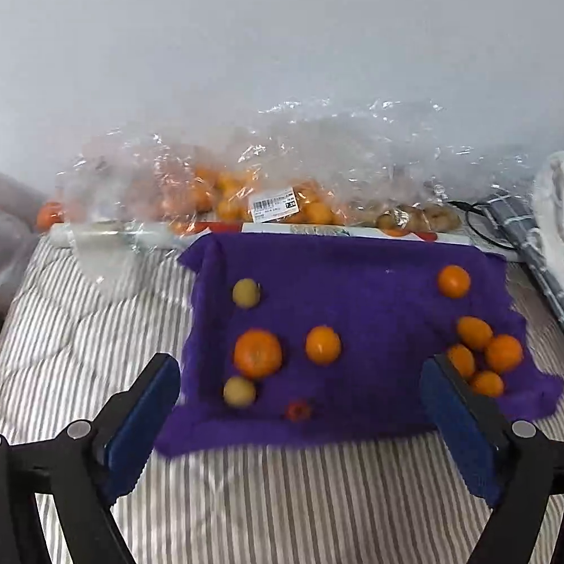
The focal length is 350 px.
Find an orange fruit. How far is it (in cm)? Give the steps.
Location: (258, 350)
Edges: (257, 329), (257, 378)
Apparent span = 378 - 329 = 49 px
Physical span ~ 4.2 cm
Distance = focal length * physical span / apparent span = 350 * 4.2 / 49 = 30.0 cm
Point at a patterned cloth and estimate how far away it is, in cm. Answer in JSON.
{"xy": [514, 221], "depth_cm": 42.4}
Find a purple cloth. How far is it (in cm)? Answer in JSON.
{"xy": [370, 289], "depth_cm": 37.6}
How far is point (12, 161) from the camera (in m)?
0.39
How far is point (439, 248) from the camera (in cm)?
39.6
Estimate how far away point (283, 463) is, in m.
0.24
